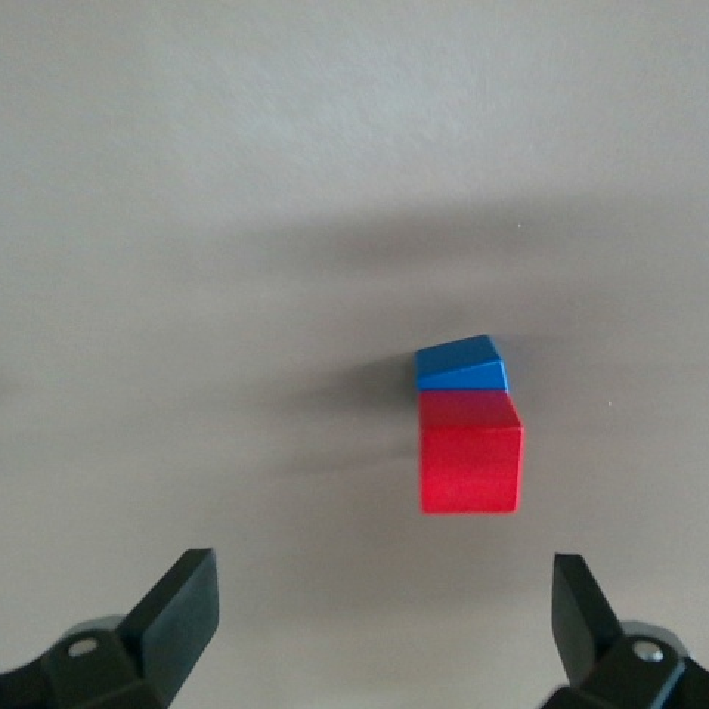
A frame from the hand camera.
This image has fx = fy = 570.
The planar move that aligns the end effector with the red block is 3.3 centimetres to the right and 1.2 centimetres up.
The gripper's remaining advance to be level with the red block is 11.5 centimetres.
